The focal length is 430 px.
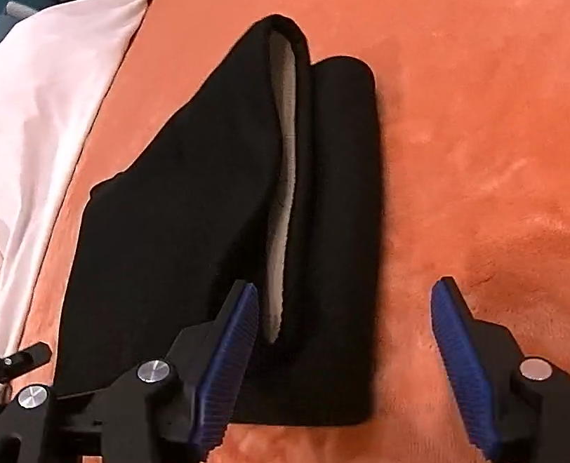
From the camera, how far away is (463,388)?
3.39 inches

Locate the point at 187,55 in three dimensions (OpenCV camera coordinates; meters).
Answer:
(-0.143, -0.244, 0.570)

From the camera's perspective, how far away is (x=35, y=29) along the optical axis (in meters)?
1.090

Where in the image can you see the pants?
(220, 210)

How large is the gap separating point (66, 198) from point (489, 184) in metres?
0.884

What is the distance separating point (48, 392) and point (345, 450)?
0.354 feet

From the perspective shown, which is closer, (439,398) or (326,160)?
(439,398)

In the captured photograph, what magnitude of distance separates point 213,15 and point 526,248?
573 millimetres

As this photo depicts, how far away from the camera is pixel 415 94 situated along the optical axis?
193 mm

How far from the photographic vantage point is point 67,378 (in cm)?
27.9

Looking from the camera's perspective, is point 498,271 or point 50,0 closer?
point 498,271

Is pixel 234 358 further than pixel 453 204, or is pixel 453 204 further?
pixel 453 204

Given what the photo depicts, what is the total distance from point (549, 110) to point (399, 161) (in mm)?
69

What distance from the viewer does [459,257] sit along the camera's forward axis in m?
0.142

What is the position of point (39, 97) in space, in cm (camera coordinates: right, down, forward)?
(-64.9, -31.8, 96.4)

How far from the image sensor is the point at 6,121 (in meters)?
0.925

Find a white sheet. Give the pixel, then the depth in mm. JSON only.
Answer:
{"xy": [37, 112], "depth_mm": 947}

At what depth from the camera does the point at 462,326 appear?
0.307ft

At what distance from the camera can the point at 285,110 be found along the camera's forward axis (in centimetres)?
19.3
